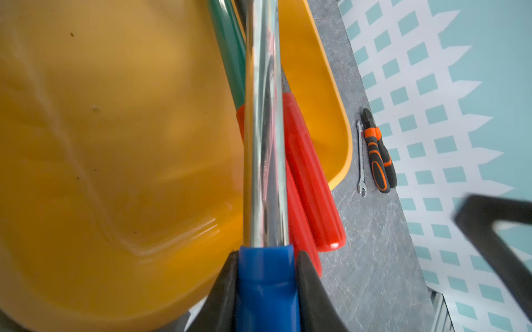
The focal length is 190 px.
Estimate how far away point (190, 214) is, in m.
0.162
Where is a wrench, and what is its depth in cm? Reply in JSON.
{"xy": [360, 157], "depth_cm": 34.9}
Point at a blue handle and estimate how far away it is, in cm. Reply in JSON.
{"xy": [266, 287], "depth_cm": 7.4}
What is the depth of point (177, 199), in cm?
15.8
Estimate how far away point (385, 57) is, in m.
0.421
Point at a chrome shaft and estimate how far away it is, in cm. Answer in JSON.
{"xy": [265, 115], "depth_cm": 9.6}
